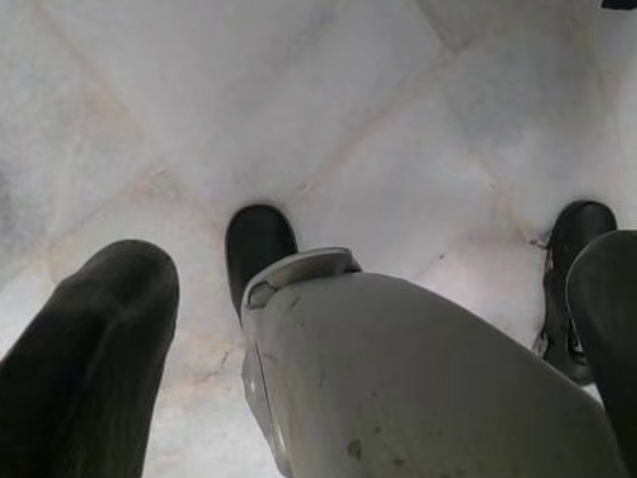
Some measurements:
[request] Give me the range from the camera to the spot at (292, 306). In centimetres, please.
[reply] roughly 19.6 cm
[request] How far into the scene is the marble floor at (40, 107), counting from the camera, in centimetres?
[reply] roughly 55.3 cm
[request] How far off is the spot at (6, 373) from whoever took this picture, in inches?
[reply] roughly 2.5 in
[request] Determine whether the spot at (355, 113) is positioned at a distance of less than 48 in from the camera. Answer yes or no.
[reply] yes
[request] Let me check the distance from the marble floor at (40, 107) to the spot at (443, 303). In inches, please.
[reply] roughly 19.9 in
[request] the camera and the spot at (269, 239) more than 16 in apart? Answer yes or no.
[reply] yes
